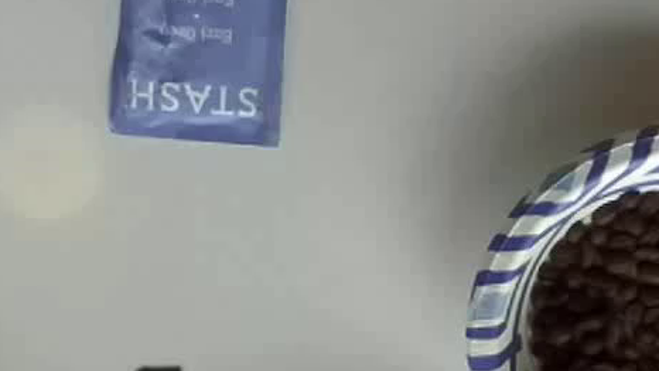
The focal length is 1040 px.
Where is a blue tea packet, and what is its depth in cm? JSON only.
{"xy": [202, 10], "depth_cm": 38.4}
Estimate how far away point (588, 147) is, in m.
0.372
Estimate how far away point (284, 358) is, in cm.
41.4
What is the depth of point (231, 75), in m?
0.389
